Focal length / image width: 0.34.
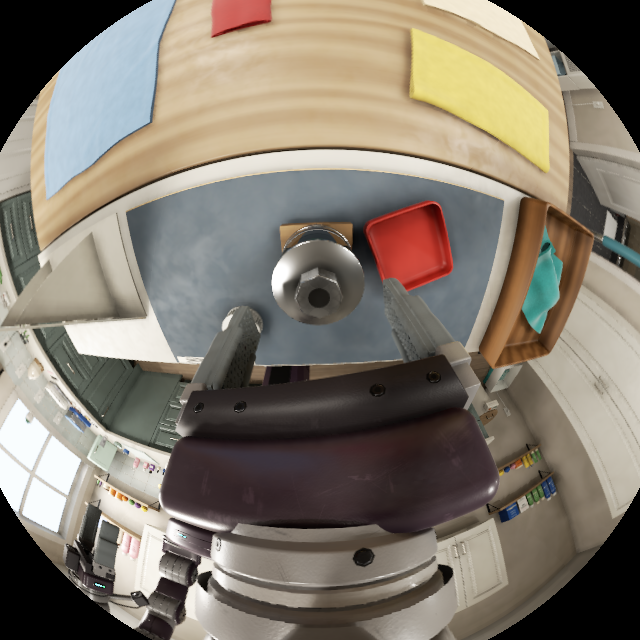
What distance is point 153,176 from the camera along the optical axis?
0.187m

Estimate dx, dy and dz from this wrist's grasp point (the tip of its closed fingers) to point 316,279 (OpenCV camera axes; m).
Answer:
(-0.001, -0.020, -0.003)

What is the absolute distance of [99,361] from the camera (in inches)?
43.78

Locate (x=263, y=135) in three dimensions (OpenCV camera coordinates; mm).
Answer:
(-65, -212, 181)

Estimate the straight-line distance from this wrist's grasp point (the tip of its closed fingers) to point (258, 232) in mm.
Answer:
148

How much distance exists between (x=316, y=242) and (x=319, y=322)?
71 mm

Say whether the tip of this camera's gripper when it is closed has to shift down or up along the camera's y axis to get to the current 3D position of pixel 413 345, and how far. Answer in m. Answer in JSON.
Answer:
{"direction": "down", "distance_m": 0.020}

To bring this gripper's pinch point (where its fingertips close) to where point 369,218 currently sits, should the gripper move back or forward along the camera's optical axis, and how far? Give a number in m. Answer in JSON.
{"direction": "forward", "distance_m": 0.080}

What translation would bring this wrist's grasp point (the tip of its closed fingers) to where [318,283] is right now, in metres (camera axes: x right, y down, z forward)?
(0.001, -0.018, -0.002)

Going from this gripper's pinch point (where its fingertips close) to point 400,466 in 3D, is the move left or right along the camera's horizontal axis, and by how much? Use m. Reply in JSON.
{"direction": "right", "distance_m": 0.020}

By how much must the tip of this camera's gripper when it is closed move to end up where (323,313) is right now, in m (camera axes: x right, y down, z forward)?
(0.004, 0.003, 0.012)

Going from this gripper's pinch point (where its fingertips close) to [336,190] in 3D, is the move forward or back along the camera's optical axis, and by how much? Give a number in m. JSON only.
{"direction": "forward", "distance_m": 0.062}

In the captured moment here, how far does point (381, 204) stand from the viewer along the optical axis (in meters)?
0.224

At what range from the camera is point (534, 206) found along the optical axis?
0.177m

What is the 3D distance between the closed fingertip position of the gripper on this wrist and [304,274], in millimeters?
30

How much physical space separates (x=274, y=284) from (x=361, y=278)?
0.071 m

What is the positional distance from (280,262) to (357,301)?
0.236ft

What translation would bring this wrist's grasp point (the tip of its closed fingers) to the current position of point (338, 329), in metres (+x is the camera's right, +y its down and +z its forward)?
(0.029, 0.022, 0.166)

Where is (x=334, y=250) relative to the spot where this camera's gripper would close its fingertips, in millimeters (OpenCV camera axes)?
(13, -45, 5)

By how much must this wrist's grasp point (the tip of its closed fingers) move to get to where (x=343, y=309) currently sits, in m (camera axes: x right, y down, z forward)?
(0.022, -0.001, 0.033)
